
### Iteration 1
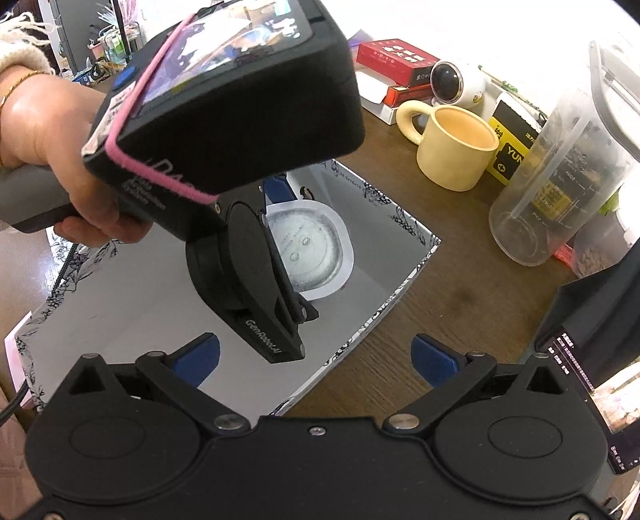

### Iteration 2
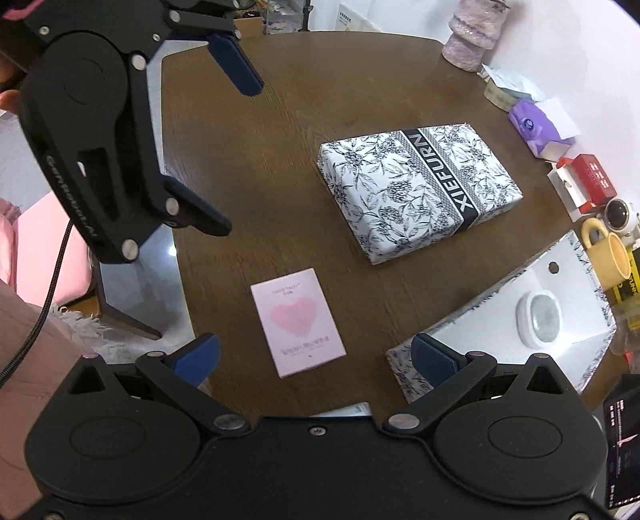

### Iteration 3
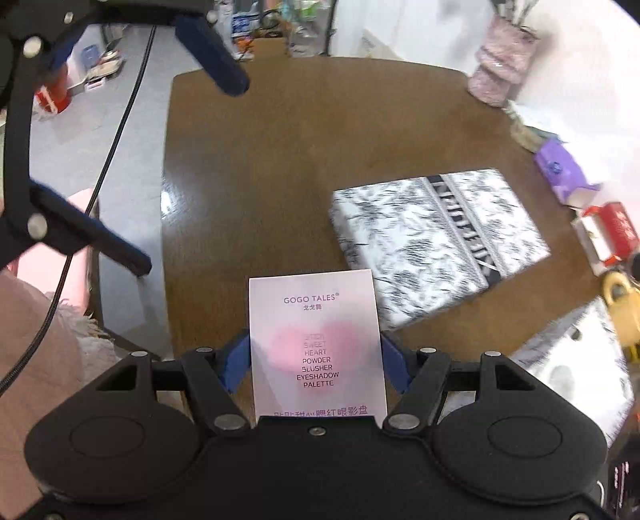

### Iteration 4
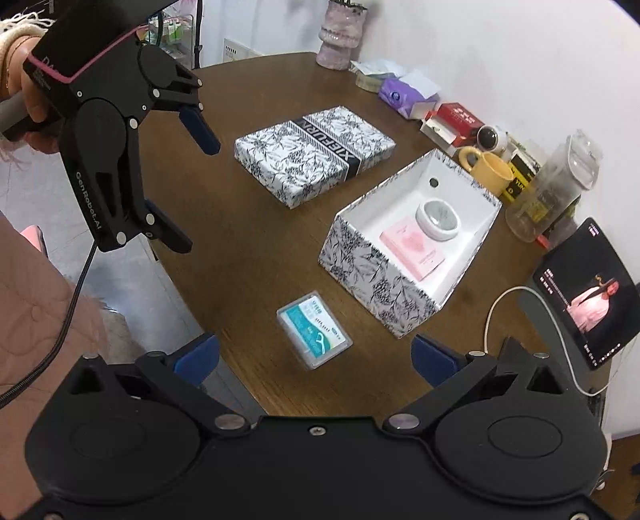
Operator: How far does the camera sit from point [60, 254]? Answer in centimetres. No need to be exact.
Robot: Roughly 104 cm.
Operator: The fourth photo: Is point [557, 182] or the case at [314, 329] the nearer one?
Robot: The case at [314, 329].
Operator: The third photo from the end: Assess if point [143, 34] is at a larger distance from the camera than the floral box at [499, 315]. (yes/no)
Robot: No.
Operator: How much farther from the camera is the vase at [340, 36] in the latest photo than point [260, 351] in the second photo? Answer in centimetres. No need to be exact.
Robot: 43 cm.
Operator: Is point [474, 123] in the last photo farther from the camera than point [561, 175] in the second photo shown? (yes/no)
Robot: Yes.
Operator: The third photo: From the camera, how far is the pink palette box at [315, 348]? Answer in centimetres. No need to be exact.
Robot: Roughly 12 cm.
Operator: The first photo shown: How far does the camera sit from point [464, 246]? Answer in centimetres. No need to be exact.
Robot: Roughly 30 cm.
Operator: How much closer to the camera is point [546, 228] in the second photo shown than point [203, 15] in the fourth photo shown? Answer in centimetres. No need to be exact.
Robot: 83 cm.
